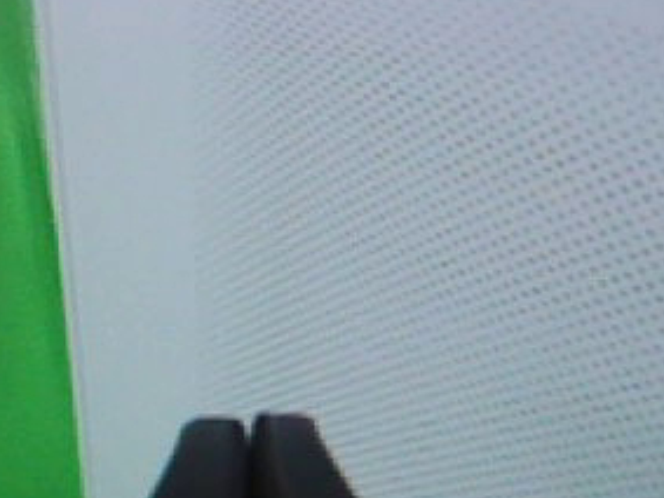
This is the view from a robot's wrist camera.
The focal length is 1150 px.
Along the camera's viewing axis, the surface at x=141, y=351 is 25 centimetres out.
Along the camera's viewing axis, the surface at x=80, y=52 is 22 centimetres out.
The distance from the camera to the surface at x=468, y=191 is 17 centimetres.
